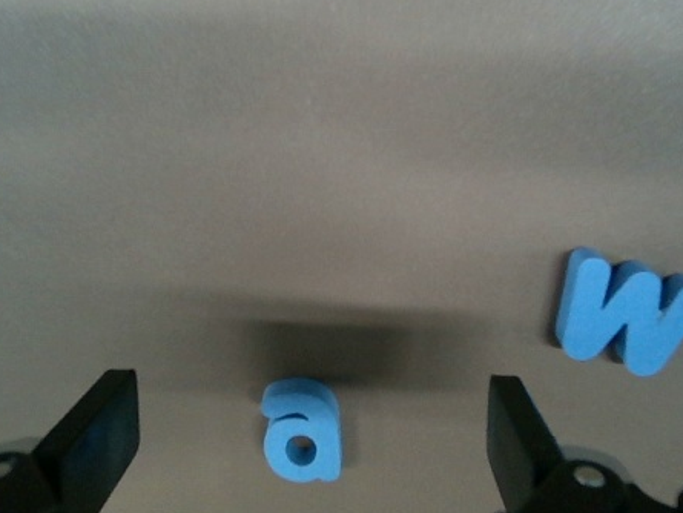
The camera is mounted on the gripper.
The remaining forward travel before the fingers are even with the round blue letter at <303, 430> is 1.7 centimeters.
